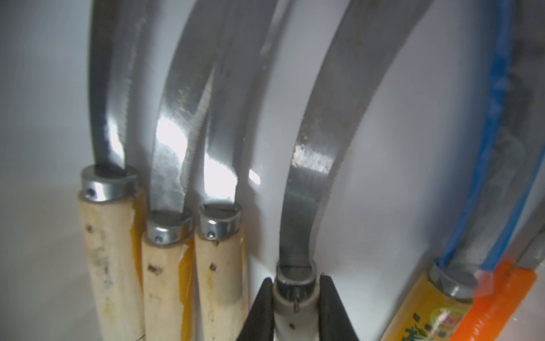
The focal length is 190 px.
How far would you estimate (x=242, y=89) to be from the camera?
0.06 metres

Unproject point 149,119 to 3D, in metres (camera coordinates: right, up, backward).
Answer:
(-0.048, 0.019, -0.071)

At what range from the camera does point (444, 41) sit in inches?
2.42

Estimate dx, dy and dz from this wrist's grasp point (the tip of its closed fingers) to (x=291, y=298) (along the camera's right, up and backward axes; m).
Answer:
(-0.001, 0.007, 0.021)

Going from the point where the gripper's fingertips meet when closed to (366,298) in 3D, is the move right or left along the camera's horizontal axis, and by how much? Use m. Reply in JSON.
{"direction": "right", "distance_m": 0.044}

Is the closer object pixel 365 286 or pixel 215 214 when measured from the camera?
pixel 215 214

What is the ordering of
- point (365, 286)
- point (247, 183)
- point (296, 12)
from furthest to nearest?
point (365, 286), point (247, 183), point (296, 12)

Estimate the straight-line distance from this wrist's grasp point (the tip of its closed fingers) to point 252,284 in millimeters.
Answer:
22

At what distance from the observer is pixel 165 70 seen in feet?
0.21

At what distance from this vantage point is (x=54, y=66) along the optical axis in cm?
6.5

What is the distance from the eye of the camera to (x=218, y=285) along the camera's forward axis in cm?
8.2

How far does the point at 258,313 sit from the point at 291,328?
0.053ft

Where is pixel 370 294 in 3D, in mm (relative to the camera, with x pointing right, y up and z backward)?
(51, -62, -107)

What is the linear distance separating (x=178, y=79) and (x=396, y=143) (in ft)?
0.26

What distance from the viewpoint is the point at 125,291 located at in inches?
3.37

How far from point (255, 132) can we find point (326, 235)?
2.23 inches

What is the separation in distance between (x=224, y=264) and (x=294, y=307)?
32 millimetres

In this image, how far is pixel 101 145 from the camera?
69 millimetres

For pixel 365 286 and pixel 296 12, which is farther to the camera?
pixel 365 286

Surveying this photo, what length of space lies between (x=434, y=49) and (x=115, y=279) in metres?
0.15

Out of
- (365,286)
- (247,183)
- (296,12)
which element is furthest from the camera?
(365,286)

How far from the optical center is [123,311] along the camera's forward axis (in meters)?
0.09

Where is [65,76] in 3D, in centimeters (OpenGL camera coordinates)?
(-7.5, 3.2, -6.6)

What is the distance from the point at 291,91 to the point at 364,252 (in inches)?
3.12

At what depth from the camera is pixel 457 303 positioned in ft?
0.27

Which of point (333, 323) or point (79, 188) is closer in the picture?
point (333, 323)
